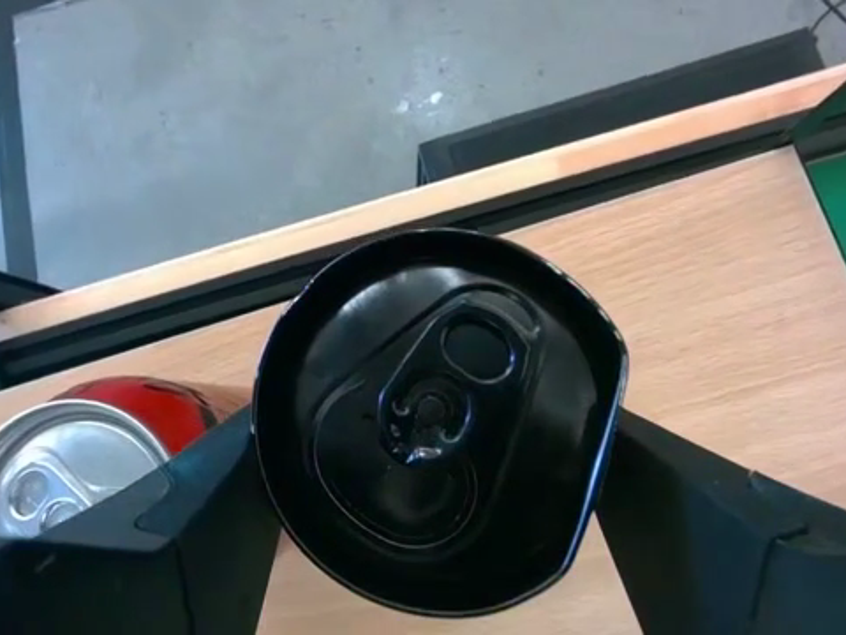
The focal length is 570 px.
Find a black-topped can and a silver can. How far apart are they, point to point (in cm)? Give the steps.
Black-topped can: at (439, 387), depth ≈ 8.9 cm
Silver can: at (74, 448), depth ≈ 12.3 cm
Offset across the image ≈ 7.8 cm
Depth offset = 12.3 - 8.9 = 3.4 cm
Distance = √(offset across the image² + depth offset²) = √(7.8² + 3.4²) = 8.5 cm
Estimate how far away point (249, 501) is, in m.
0.079
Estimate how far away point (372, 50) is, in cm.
122.1
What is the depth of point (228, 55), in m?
1.268
